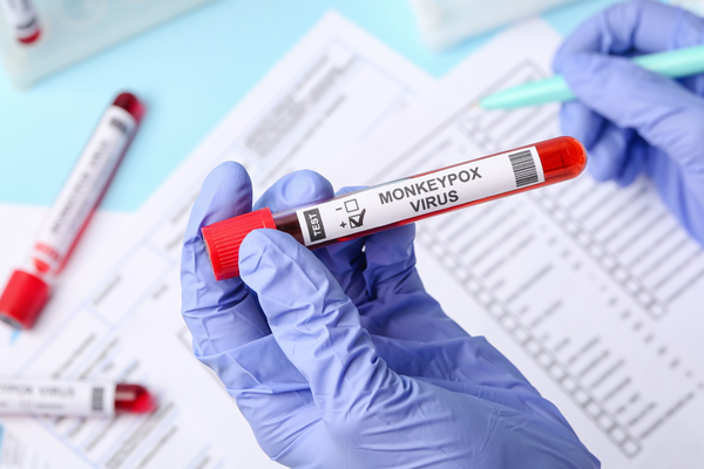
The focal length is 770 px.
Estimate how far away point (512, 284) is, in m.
0.275
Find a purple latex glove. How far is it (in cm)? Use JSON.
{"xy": [353, 349], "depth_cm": 20.2}
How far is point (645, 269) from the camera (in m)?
0.277
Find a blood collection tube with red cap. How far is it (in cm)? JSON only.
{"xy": [403, 201], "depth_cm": 20.1}
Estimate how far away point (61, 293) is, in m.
0.279
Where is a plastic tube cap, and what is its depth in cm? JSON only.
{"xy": [231, 240], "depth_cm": 20.2}
